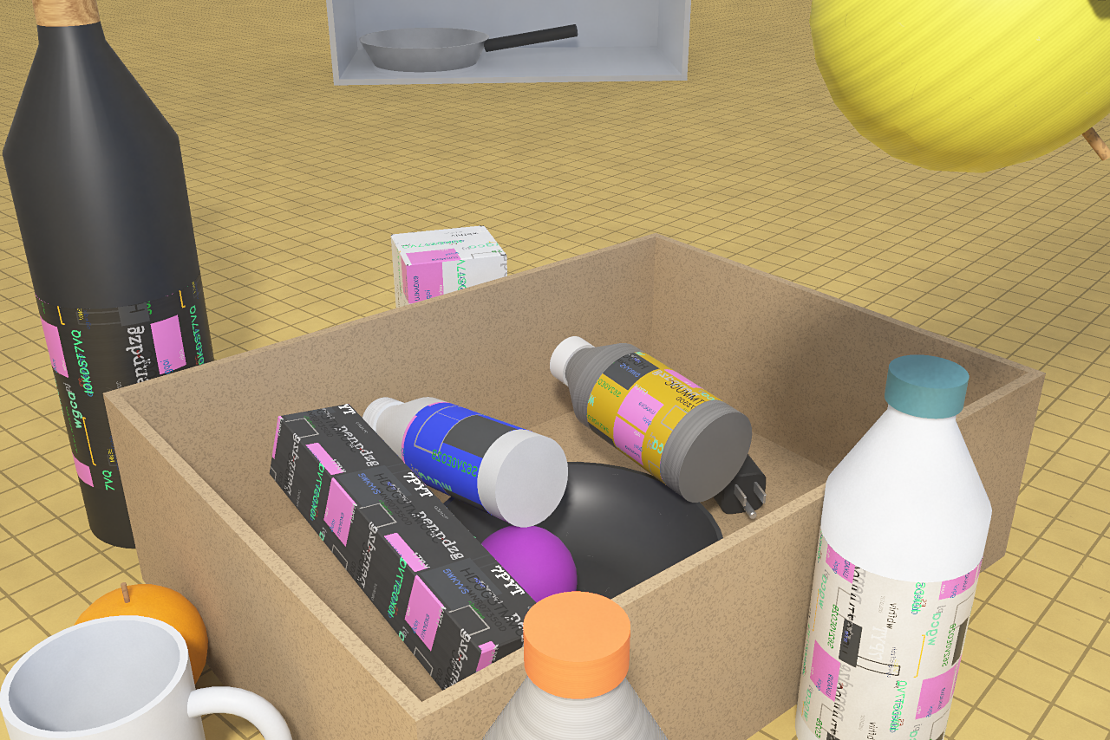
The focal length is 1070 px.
From the image, the width of the bottle at pixel (655, 416) is estimated at 5.5 cm.
Along its longest axis, the bottle at pixel (655, 416) measures 13.7 cm.
The bottle at pixel (655, 416) is at a depth of 59.0 cm.
